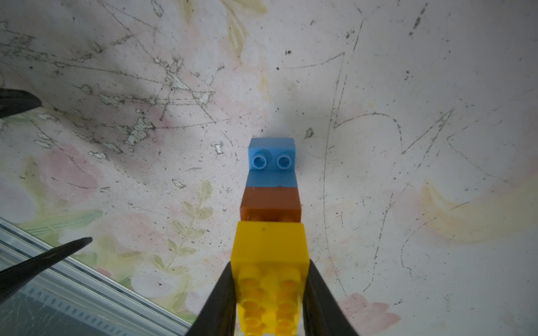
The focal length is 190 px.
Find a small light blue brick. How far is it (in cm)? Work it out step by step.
Position in the image: (271, 152)
Opposite edges: (248, 154), (295, 154)
Size in the image = 295 - 248 = 47 px
Actual size ≈ 3.0 cm
Distance = focal length × actual size / size in the image = 190 × 3.0 / 47 = 12.1 cm
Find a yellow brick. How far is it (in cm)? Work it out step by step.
Position in the image: (269, 253)
Opposite edges: (233, 278), (305, 278)
Size in the image = 305 - 233 = 72 px
Actual size ≈ 3.0 cm
Distance = focal length × actual size / size in the image = 190 × 3.0 / 72 = 7.9 cm
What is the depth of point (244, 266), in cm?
7.7
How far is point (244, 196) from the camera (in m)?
0.104
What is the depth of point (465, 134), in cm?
17.2
